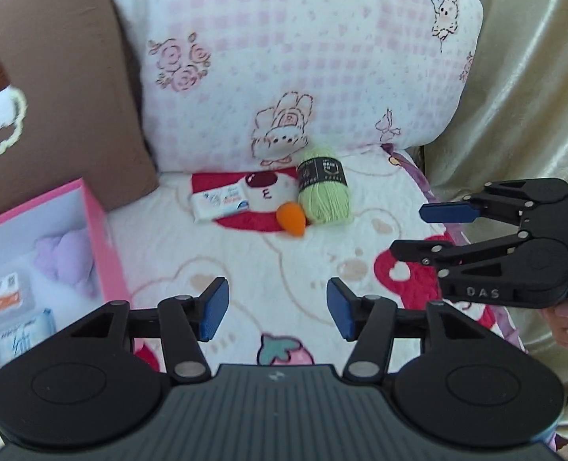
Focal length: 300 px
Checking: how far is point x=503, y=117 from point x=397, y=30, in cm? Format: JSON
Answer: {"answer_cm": 44.5}
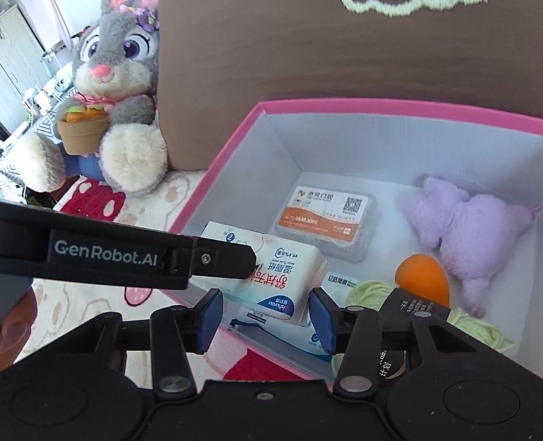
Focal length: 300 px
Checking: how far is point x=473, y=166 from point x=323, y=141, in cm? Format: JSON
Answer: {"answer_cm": 14.9}
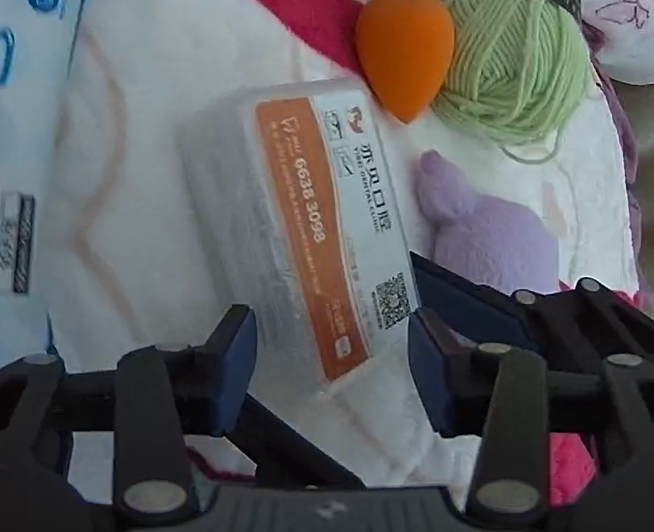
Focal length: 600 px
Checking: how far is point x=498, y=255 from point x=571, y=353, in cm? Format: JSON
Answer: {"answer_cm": 7.4}
